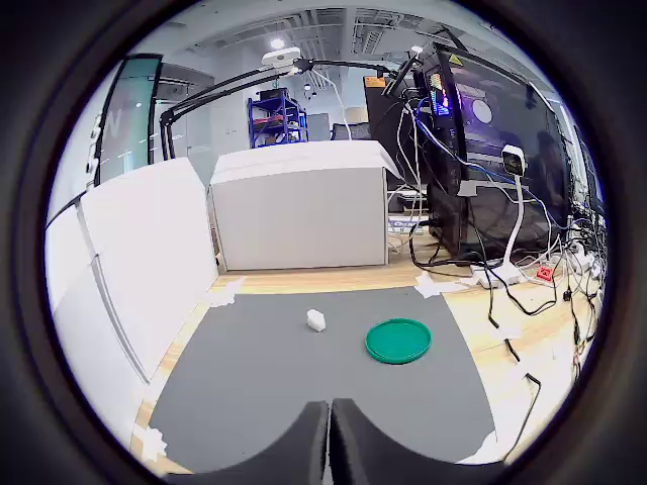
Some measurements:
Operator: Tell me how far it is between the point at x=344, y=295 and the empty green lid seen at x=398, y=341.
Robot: about 0.149 meters
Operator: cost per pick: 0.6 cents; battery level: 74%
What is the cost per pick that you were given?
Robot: The cost per pick is 0.6 cents.
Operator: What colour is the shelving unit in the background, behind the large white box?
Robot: The shelving unit is blue.
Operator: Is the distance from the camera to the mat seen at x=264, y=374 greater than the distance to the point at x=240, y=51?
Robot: nope
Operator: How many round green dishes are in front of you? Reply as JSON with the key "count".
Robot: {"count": 1}
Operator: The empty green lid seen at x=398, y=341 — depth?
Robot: about 0.341 meters
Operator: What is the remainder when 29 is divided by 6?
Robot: The remainder is 5
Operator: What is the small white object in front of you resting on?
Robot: A grey mat
